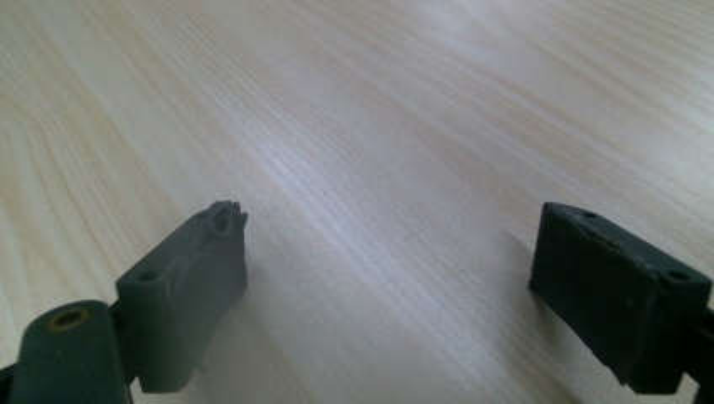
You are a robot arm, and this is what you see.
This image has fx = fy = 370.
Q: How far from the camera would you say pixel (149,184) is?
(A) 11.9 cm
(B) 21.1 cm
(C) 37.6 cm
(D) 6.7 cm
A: (A) 11.9 cm
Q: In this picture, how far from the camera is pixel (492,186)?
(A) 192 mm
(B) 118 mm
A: (B) 118 mm
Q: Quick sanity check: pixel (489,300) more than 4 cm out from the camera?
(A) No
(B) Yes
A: (B) Yes
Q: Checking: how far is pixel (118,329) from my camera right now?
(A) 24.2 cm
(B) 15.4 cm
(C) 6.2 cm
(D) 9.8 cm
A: (C) 6.2 cm
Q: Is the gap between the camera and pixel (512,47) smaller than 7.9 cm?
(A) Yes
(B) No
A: (B) No
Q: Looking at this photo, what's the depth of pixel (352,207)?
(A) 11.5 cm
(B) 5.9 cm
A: (A) 11.5 cm
